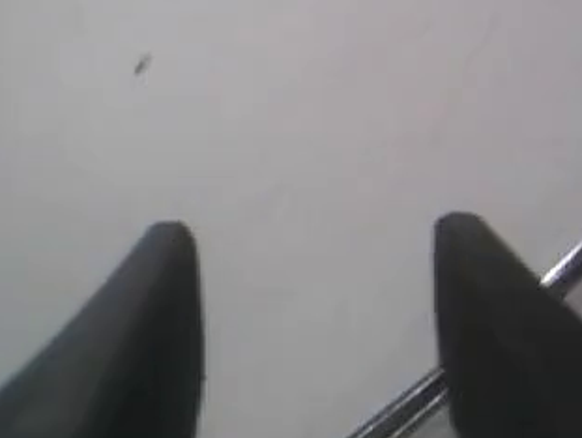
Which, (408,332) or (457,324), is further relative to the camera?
(408,332)

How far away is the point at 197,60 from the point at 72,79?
3.5 cm

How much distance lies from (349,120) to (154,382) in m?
0.136

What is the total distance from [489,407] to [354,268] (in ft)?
0.434

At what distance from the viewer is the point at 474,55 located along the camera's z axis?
22.5cm

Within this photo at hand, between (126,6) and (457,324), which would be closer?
(457,324)

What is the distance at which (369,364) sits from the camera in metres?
0.217

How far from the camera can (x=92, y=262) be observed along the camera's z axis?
235 millimetres

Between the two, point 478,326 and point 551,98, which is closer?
point 478,326

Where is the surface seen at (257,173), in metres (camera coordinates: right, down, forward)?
(-0.008, -0.011, 0.230)

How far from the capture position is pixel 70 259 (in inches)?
9.32

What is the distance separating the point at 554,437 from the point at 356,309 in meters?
0.135

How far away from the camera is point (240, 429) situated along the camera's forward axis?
0.222 metres

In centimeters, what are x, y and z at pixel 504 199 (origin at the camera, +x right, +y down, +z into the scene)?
(5.0, -0.5, 21.8)

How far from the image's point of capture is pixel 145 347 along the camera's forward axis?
97mm

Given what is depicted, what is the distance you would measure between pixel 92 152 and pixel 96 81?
0.019 metres

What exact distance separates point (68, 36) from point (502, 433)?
19.1 cm

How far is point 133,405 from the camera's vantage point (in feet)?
0.304

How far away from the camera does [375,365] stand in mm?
217

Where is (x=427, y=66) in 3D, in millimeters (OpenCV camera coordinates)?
(34, -38, 226)

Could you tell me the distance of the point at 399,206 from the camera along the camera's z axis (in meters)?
0.222
